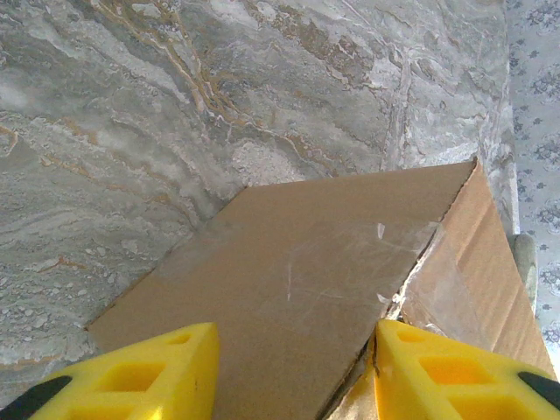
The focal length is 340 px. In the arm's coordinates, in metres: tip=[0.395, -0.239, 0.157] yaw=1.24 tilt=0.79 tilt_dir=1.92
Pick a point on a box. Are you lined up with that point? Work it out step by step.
Box: pixel (296, 270)
Spot straight below the gripper: (289, 339)
Error right in the image ≈ 0.020 m
Error up in the image ≈ 0.014 m
Image right, in the arm's axes = (cos(yaw), sin(yaw)) = (cos(1.24), sin(1.24)) = (0.325, 0.946)
Image up, in the arm's axes = (-sin(yaw), cos(yaw)) = (-0.946, 0.325)
Move = error right * image right + error up * image up = 0.020 * (0.325, 0.946) + 0.014 * (-0.946, 0.325) = (-0.007, 0.023) m
New position = tip + move = (0.395, -0.239) + (-0.007, 0.023) = (0.388, -0.216) m
Length of the move = sqrt((-0.007)^2 + 0.023^2) = 0.024 m
Lined up (within 0.02 m)? 0.024 >= 0.02, so no
